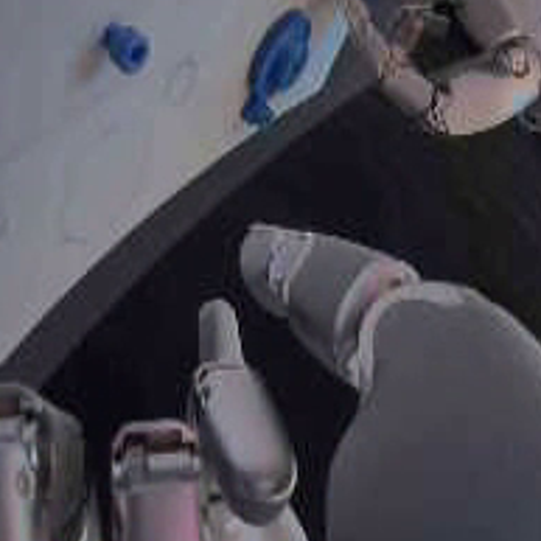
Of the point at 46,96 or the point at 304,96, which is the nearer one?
the point at 46,96

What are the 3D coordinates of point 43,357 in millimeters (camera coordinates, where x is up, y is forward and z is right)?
(-43, 257, -172)

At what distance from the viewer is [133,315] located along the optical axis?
1.081ft

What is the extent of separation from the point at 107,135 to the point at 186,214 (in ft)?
0.633

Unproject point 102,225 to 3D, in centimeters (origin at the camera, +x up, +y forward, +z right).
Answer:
(2.6, 22.9, -10.5)

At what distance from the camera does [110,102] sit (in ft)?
0.554

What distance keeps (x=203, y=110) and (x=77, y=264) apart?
0.114 meters

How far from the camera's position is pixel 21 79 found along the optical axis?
0.117 meters

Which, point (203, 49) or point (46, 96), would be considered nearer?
point (46, 96)

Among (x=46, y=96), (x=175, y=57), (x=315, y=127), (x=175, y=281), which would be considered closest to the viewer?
(x=46, y=96)

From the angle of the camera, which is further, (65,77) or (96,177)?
(96,177)

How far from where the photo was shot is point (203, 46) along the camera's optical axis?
20.6 centimetres

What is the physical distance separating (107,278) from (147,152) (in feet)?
0.367

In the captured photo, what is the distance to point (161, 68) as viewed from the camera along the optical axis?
187mm

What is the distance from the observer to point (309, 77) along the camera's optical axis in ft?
1.286

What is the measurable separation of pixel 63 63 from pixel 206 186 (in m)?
0.250

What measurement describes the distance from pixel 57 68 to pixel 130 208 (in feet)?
0.412

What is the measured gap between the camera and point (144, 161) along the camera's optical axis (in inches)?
9.11

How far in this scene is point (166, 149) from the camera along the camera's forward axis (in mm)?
246

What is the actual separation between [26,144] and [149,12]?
66 millimetres

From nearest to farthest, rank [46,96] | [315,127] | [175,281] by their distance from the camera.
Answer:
[46,96]
[175,281]
[315,127]

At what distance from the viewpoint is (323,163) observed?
1.769ft

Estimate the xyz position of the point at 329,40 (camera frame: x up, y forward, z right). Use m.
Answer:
(0.187, 0.362, 0.053)
